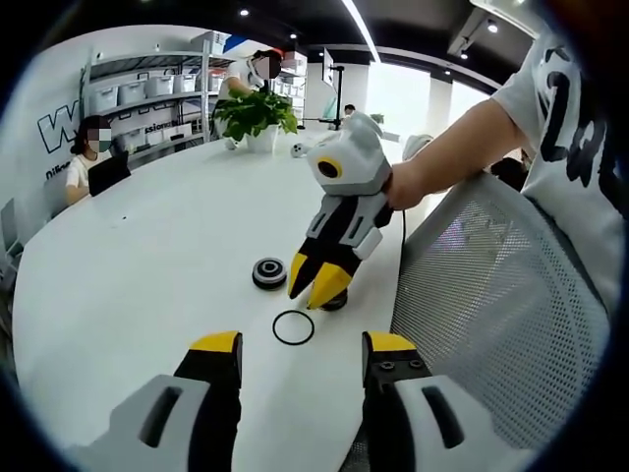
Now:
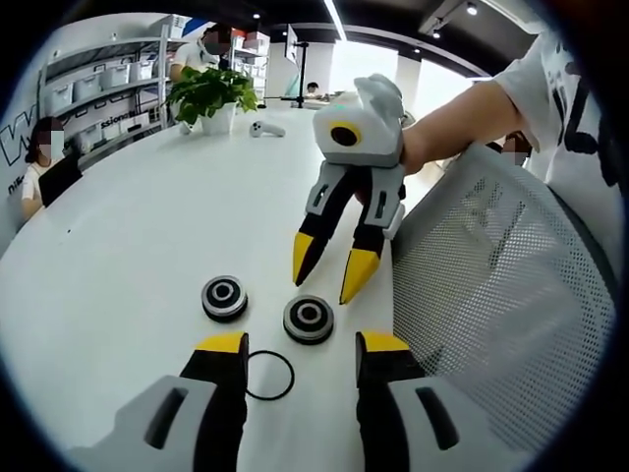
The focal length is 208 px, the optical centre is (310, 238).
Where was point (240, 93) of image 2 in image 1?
[282, 117]
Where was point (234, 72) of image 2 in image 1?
[276, 96]
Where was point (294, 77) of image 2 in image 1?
[331, 99]
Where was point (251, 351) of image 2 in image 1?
[284, 311]
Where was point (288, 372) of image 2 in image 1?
[309, 327]
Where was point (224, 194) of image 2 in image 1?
[270, 204]
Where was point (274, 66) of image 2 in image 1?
[312, 87]
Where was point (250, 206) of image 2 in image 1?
[291, 215]
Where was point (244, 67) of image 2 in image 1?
[283, 86]
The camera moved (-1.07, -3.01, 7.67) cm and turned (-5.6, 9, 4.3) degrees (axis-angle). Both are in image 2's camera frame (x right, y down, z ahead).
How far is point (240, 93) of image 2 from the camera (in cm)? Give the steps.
Match in image 1: (282, 117)
Lens distortion: too large to triangulate
Depth: about 60.7 cm
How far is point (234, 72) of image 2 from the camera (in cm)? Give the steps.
Match in image 1: (276, 96)
Lens distortion: too large to triangulate
Depth: about 57.3 cm
